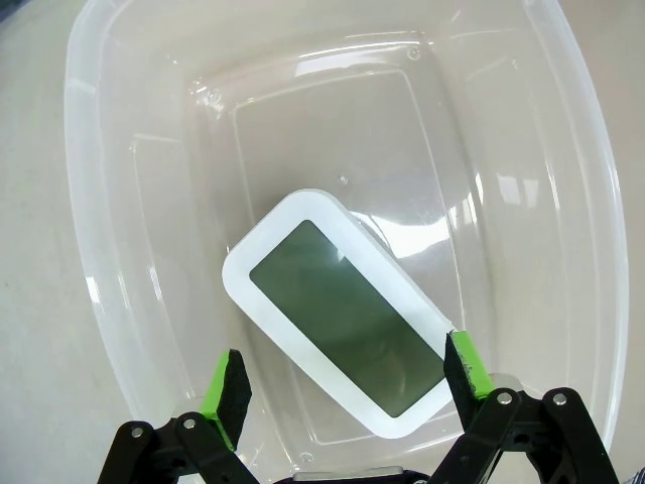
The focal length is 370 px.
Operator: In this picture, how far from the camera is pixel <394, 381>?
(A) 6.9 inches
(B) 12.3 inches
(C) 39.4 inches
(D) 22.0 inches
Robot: (A) 6.9 inches
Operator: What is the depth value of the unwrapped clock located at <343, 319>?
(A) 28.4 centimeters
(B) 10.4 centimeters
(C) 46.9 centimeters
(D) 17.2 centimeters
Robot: (D) 17.2 centimeters
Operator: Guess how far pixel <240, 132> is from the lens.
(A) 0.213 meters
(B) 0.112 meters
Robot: (A) 0.213 meters
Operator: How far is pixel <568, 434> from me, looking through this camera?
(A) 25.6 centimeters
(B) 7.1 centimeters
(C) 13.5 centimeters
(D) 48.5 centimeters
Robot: (B) 7.1 centimeters
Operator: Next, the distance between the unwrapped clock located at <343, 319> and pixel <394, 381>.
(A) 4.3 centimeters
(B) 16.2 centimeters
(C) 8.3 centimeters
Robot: (A) 4.3 centimeters
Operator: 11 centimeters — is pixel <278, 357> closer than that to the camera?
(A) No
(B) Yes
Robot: (A) No
